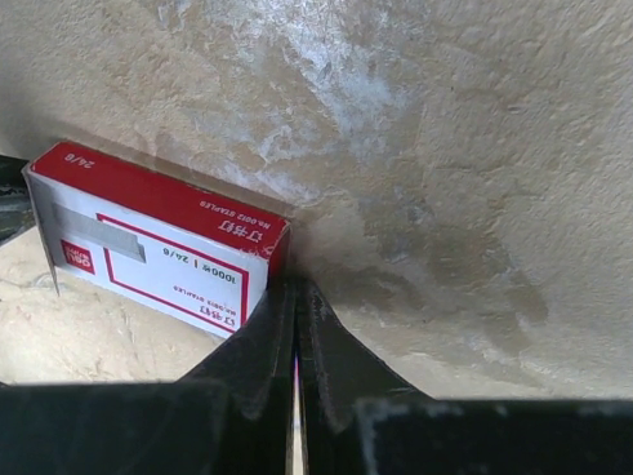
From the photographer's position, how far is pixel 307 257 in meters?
0.143

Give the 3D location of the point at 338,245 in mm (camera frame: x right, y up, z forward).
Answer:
(5, -2, 136)

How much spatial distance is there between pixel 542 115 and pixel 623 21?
0.75 inches

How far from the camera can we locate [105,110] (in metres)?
0.136

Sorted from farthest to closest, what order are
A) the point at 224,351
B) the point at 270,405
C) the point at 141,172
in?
the point at 141,172
the point at 224,351
the point at 270,405

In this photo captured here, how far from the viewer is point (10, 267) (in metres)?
0.207

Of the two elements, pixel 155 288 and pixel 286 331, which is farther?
pixel 155 288

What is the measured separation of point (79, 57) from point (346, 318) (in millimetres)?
93

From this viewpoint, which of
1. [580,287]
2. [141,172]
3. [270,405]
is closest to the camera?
[270,405]

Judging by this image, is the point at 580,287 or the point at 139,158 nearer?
the point at 580,287

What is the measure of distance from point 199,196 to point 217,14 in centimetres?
4.6

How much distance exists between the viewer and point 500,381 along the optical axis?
0.478 feet

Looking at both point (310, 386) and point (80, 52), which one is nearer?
point (310, 386)

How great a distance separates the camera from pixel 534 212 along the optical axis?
11.1 centimetres

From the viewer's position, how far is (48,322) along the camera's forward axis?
0.224 meters

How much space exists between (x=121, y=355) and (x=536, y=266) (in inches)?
6.43

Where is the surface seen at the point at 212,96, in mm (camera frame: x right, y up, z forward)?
(-23, 31, 121)

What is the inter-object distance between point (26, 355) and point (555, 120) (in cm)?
24.8

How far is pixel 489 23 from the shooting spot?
91mm

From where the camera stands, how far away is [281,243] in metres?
0.135

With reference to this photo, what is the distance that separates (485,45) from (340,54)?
0.085 feet

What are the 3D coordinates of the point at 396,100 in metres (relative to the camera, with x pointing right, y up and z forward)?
(0.015, 0.026, 0.106)

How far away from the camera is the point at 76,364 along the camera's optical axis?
24.2cm
